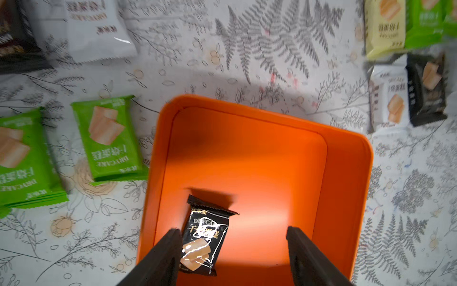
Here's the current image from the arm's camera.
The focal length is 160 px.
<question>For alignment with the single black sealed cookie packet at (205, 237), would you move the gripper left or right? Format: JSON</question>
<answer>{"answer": "left"}</answer>
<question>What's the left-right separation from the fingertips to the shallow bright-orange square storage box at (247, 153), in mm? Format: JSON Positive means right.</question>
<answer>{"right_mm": 20}</answer>
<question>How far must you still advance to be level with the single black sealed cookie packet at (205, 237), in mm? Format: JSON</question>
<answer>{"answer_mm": 40}</answer>
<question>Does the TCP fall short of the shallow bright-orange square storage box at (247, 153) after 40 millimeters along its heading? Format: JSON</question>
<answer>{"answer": true}</answer>
